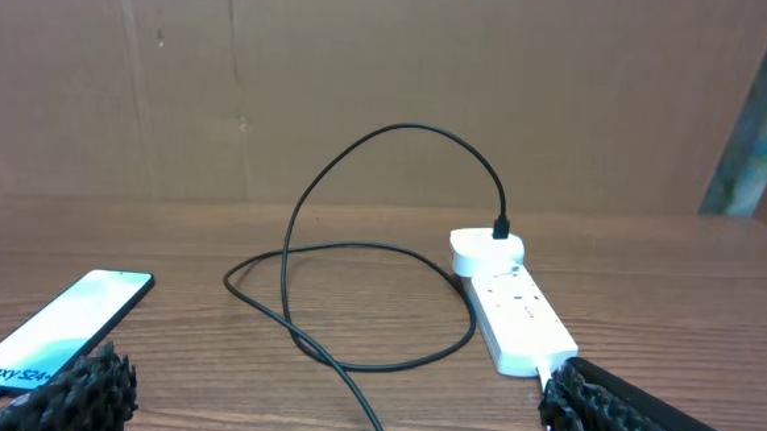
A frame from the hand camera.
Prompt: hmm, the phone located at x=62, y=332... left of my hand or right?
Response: Left

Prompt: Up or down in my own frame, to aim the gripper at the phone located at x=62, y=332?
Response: Down

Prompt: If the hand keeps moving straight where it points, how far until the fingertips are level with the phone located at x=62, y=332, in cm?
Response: 21.9 cm

